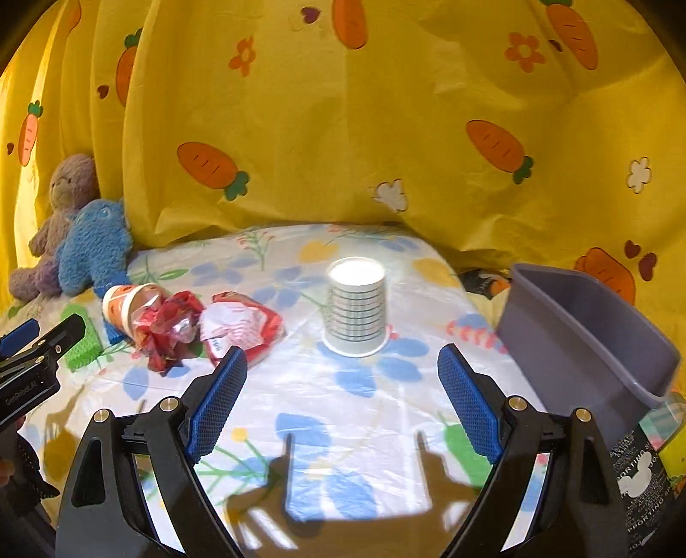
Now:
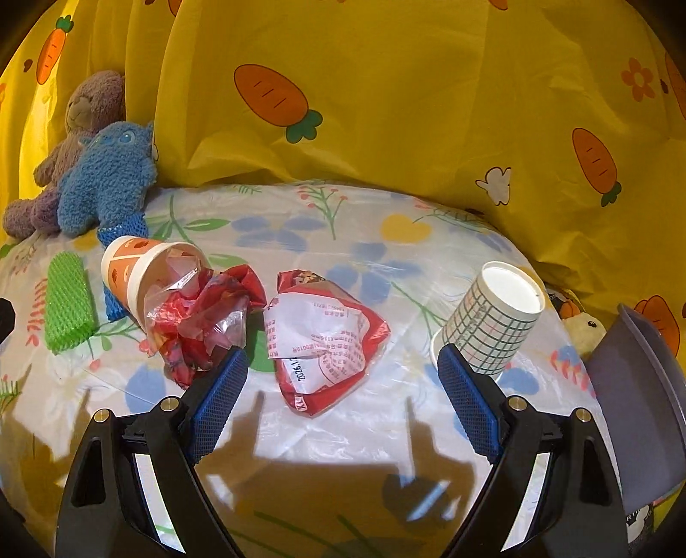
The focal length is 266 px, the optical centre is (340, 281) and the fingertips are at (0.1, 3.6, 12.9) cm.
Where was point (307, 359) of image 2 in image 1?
[221, 338]
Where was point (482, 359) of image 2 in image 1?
[346, 328]
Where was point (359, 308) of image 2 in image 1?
[257, 307]
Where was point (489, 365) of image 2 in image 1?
[354, 332]
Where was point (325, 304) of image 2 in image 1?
[233, 306]
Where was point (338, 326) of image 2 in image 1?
[239, 317]
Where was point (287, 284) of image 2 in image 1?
[214, 300]
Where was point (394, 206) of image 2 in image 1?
[312, 235]
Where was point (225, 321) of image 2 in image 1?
[178, 325]
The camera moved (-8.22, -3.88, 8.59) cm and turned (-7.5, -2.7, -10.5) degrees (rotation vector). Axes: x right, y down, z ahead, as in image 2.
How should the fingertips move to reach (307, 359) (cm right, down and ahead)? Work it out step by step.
Match in image 1: (221, 338)
Lens distortion: small
Corrected for the turn = (221, 338) rotated by (7.5, 2.7, 10.5) degrees = (232, 281)
Parallax in y = 281 - 359 = -78 px
Pixels from centre = 281 - 281 = 0 px
Depth = (focal length × move down - pixels from centre × move ahead) / parallax = (266 × (-3.88) - 0 × 8.59) / (-78) = (-1032.08 - 0) / (-78) = -1032.08 / (-78) = 13.2 cm
Right of the camera ≈ -1.7 cm
Down from the camera ≈ 4.1 cm
Offset = (right, down, depth) - fingertips = (-1.7, 4.1, 13.2) - (0.1, 3.6, 12.9) = (-1.8, 0.5, 0.3) cm
Between the fingers? yes
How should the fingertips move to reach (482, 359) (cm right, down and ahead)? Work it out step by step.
Match in image 1: (346, 328)
Lens distortion: too large to triangulate
Estimated depth ≈ 15.2 cm
Right of the camera ≈ 9.4 cm
Down from the camera ≈ 5.2 cm
Offset = (right, down, depth) - fingertips = (9.4, 5.2, 15.2) - (0.1, 3.6, 12.9) = (9.3, 1.6, 2.3) cm
Between the fingers? no
